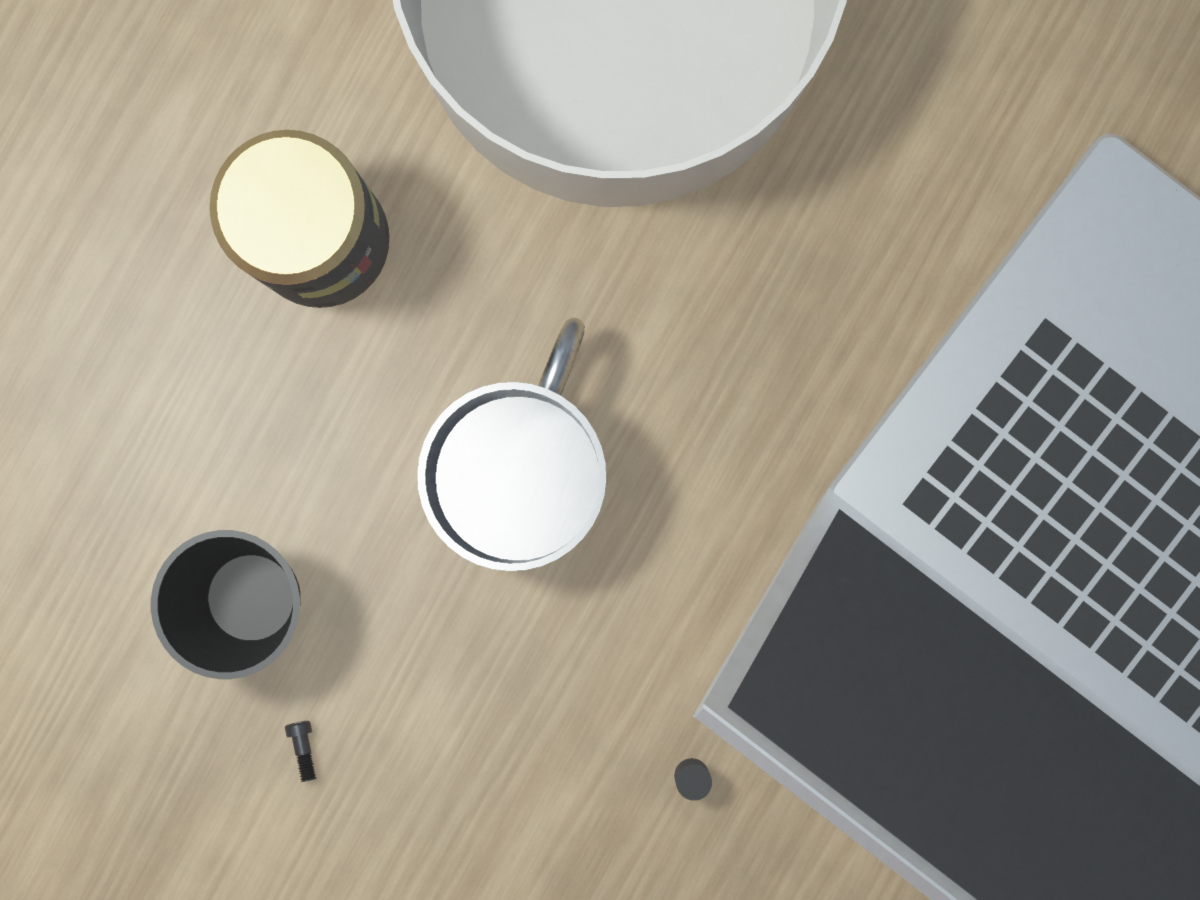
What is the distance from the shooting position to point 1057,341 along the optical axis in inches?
41.84

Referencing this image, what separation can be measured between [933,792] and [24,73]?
0.54 meters

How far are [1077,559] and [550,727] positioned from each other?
0.26 metres

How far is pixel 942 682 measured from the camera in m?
0.99

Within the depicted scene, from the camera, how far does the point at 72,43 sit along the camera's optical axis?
108.0cm

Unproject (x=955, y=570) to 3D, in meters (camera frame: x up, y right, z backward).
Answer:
(-0.057, 0.167, -1.061)

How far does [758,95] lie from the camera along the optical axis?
1075 mm

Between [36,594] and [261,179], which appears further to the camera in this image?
[36,594]

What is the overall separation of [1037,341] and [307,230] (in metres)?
0.35

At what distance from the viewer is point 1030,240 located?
3.494 ft

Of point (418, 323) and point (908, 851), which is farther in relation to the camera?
point (418, 323)

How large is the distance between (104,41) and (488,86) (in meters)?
0.18

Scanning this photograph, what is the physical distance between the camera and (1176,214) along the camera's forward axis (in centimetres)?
106.5

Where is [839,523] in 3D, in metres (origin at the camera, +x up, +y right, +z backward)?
(-0.034, 0.111, -1.044)

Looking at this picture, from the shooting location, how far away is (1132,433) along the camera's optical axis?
1.06 meters

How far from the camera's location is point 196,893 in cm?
106.9

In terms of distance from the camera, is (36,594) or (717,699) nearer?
(717,699)
